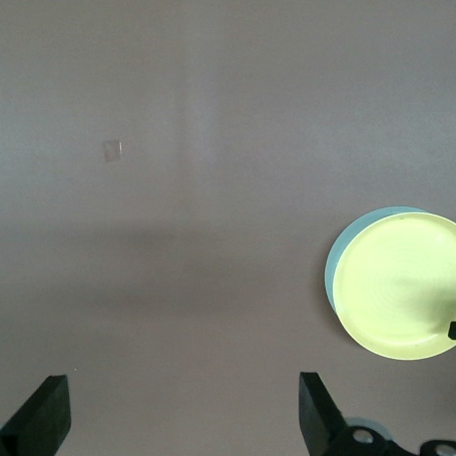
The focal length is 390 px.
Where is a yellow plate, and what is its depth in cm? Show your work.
Location: (411, 275)
Edge pixels: (365, 346), (453, 223)
Apparent span = sqrt((453 - 365)^2 + (346 - 223)^2) = 151 px
Actual span ≈ 18.3 cm
Distance from the camera = focal length * actual span / apparent span = 390 * 18.3 / 151 = 47.3 cm
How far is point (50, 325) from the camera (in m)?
0.558
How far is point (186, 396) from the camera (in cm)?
55.1
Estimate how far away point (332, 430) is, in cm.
11.2
